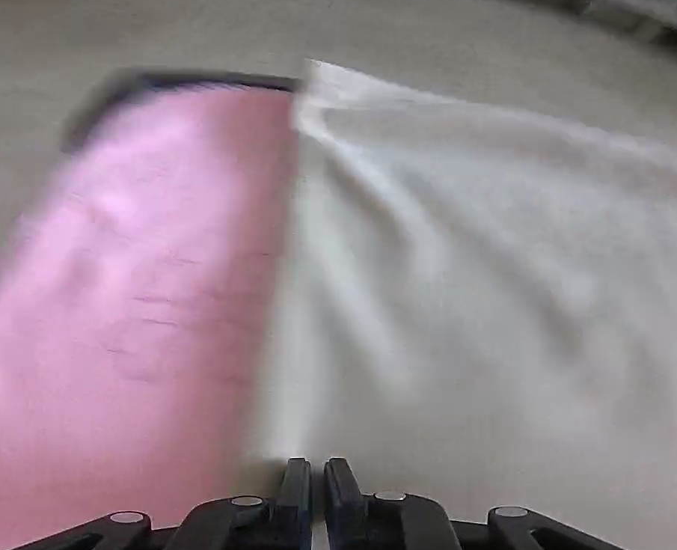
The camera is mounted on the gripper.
Question: Is the gap between the camera and the pink table cover located at (120, 295) smaller than 300 millimetres?
Answer: Yes

Question: what is distance of the cream garment located at (524, 266) to the camera
Answer: 227 millimetres

Question: Estimate depth: pixel (22, 320).
Answer: 186 millimetres

Question: Looking at this photo, what's the depth of pixel (558, 389)?
Answer: 185 millimetres

